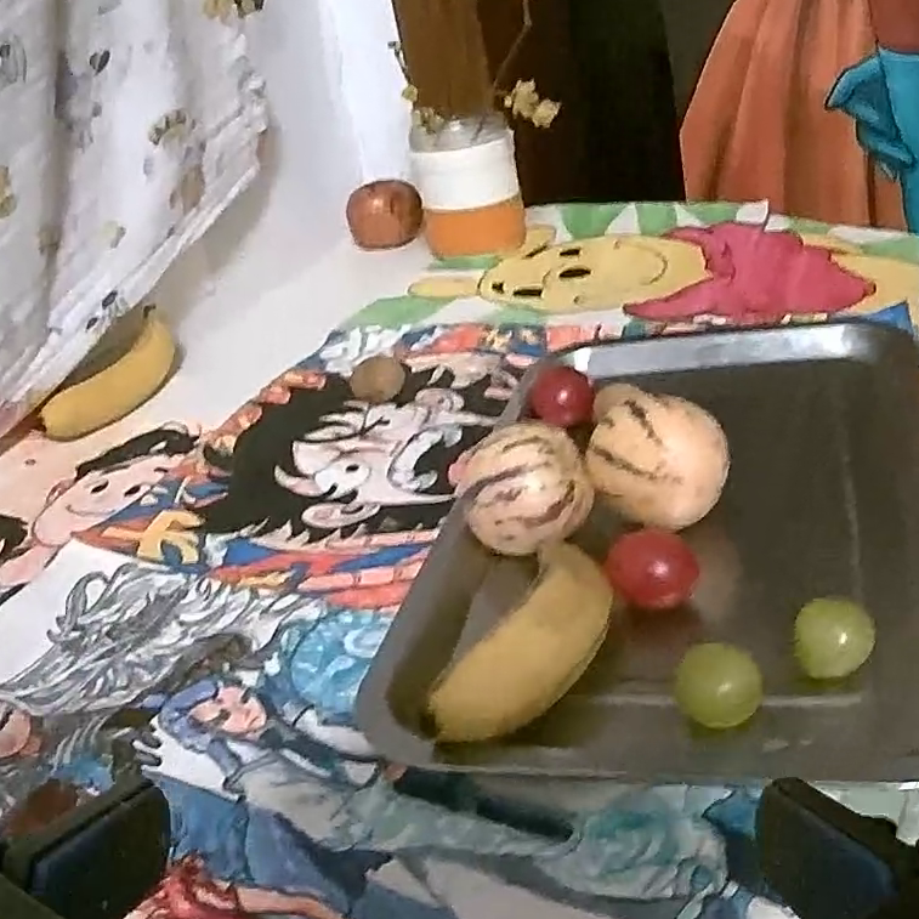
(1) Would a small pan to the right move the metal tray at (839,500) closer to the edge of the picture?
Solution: no
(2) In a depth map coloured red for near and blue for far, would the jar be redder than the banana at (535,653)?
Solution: no
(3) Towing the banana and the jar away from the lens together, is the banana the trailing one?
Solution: yes
